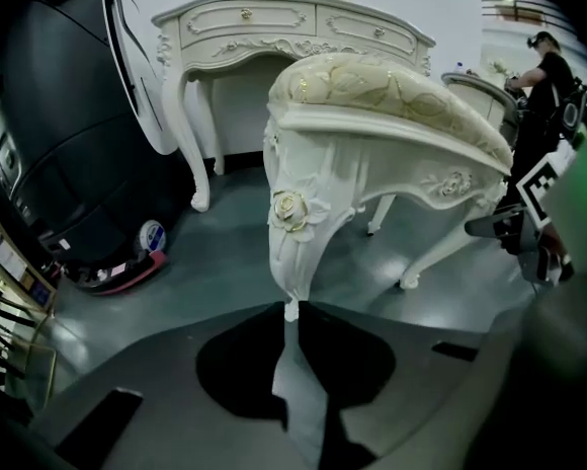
Estimate the camera's range to the floor seen at (214, 264). 0.45 metres
When you look at this picture and think about how far things are from the camera, which would you say is nearer, the spot at (346, 297) or the spot at (236, 116)? the spot at (346, 297)
The spot at (179, 316) and the spot at (398, 201): which is further from the camera? the spot at (398, 201)
So how far away from us is the spot at (243, 272) in this picture? 0.44 metres
How far into the scene is the spot at (151, 239), counting from the camera? 0.39 metres
Could you tell me how far apart the spot at (151, 239) and the floor seen at (214, 264) really are? 0.23 metres
